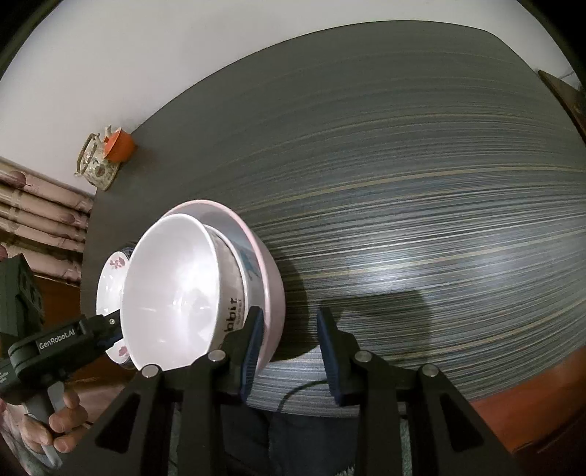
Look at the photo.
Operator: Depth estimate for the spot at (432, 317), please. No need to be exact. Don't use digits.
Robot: Fifteen centimetres.
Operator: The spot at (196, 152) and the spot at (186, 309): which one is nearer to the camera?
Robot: The spot at (186, 309).
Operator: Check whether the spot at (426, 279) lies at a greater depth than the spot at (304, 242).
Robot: No.
